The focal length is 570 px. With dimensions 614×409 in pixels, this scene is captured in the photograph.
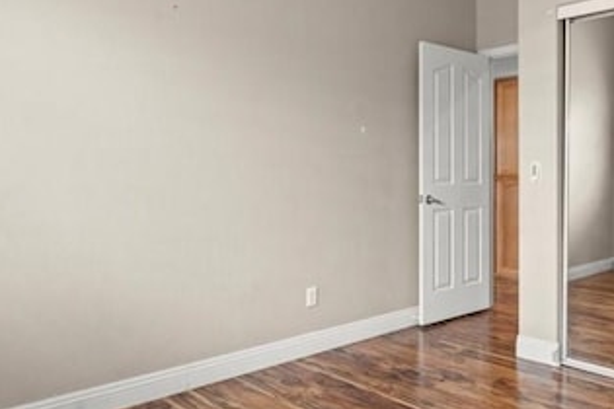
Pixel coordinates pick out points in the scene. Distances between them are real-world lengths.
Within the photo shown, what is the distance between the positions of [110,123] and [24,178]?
1.50 feet

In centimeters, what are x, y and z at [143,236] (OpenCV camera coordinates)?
(-82, 16, 330)

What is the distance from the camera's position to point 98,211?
3160mm

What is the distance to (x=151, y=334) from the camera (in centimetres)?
335

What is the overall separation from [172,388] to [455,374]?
1.57 m

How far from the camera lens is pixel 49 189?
3.03 m

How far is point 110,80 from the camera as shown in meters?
3.15

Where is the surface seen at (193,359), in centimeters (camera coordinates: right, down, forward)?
(-59, 86, 348)

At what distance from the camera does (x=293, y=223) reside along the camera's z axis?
3804 mm

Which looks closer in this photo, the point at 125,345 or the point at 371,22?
the point at 125,345

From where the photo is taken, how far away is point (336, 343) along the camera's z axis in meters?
4.00

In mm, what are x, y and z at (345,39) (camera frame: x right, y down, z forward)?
(290, -1156, 3971)

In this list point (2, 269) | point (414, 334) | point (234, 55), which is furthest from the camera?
point (414, 334)

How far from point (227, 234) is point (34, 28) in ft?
4.64

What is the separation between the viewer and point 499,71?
18.9 feet

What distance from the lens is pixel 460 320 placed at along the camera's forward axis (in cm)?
449

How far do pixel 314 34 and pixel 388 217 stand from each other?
1.42m

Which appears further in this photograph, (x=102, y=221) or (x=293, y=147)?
(x=293, y=147)

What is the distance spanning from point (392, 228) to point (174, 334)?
5.56ft

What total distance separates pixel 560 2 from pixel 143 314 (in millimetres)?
2968

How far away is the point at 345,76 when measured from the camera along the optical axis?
3.98 metres

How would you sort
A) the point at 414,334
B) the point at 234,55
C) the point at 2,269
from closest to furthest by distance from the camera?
the point at 2,269 < the point at 234,55 < the point at 414,334
